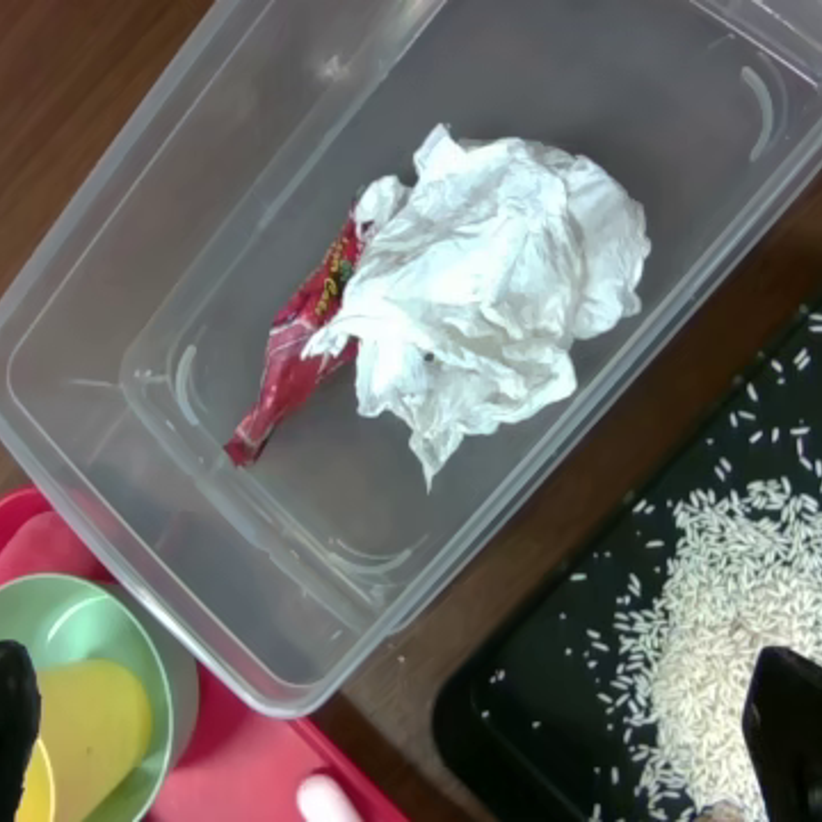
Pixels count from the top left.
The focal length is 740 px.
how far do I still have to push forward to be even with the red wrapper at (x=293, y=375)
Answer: About 0.23 m along the axis.
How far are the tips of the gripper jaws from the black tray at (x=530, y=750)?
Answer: Close to 0.25 m.
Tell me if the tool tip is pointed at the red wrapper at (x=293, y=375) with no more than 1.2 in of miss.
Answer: No.
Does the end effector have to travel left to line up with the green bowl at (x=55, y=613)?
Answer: Yes.
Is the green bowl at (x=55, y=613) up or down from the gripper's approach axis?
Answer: It's down in the gripper's frame.
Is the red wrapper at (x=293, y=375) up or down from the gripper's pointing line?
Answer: It's down.
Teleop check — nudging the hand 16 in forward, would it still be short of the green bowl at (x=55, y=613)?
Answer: No.
